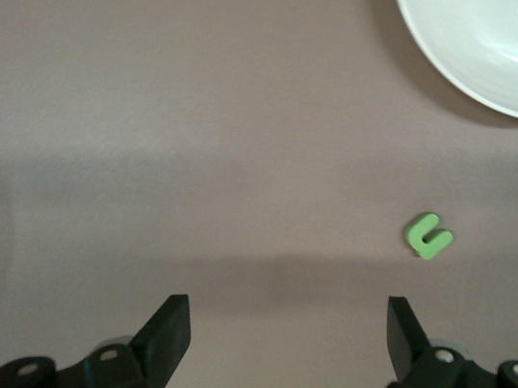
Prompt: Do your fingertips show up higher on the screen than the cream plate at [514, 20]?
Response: nope

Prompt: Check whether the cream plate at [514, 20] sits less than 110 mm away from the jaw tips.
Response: nope

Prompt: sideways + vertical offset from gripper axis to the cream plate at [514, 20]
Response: right by 137 mm; up by 155 mm

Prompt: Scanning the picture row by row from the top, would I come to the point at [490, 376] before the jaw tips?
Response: nope

